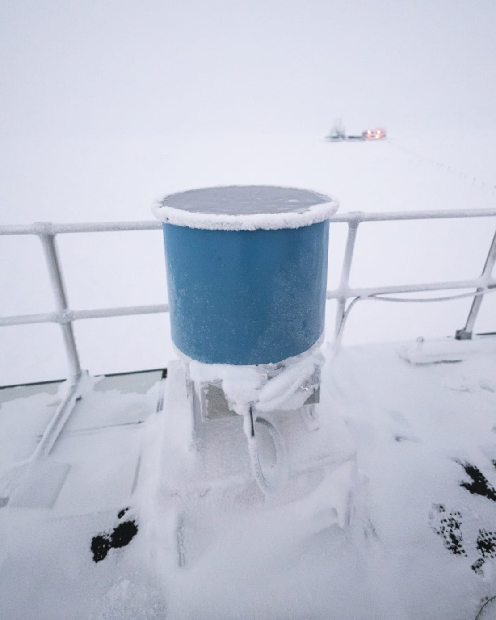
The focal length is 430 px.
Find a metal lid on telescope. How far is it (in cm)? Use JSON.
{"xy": [245, 207], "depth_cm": 147.2}
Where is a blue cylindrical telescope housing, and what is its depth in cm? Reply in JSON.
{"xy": [245, 271], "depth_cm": 137.1}
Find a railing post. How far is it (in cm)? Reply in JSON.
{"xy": [59, 294], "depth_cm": 227.2}
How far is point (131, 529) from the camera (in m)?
1.712
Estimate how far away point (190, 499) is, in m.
1.621
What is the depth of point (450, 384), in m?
2.545
